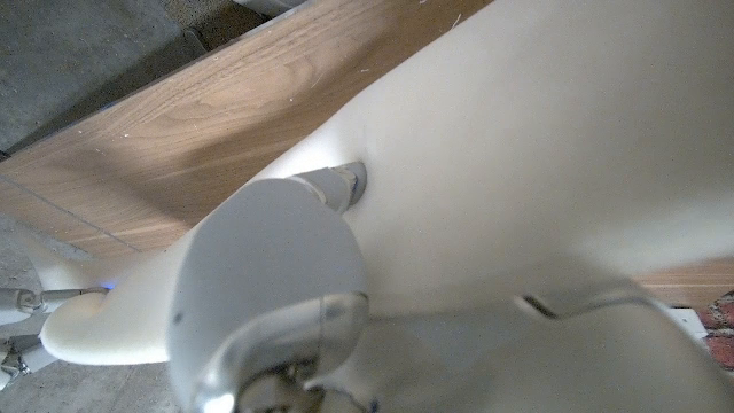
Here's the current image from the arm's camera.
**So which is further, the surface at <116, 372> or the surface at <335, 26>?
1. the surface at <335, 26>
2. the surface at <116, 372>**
2

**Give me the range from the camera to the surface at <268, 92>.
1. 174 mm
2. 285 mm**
2

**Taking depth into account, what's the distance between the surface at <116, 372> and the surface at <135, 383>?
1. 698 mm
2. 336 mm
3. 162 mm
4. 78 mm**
4

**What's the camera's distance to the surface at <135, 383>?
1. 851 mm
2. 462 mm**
1

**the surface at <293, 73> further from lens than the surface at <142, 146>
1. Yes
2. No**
2

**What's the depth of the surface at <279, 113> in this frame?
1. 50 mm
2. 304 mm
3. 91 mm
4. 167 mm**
2

